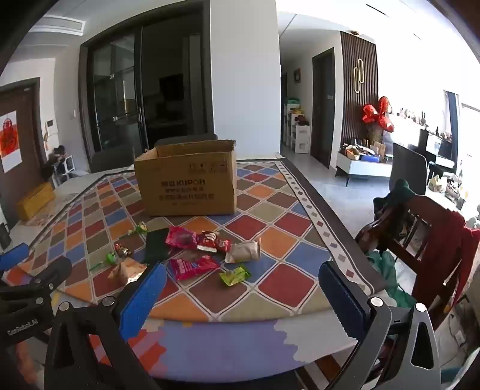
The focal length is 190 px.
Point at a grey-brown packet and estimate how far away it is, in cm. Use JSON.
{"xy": [243, 252], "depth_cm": 29.6}
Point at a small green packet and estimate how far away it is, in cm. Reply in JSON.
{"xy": [235, 276], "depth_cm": 26.1}
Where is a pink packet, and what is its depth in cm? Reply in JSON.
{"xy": [193, 267], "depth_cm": 27.4}
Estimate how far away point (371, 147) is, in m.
2.117
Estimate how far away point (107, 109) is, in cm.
140.7
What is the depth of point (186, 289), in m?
0.253
